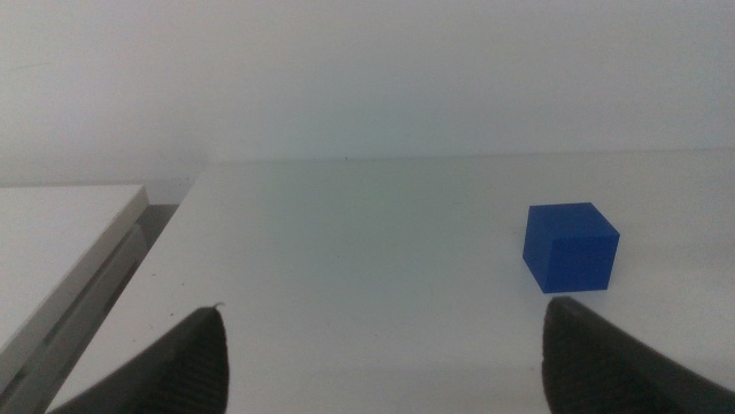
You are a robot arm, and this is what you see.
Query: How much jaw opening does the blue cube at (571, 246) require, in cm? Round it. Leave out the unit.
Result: 7
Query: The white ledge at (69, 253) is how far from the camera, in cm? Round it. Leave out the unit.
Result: 47
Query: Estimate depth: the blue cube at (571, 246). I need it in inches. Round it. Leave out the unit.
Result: 15
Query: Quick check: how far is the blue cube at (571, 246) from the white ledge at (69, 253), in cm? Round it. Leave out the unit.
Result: 42
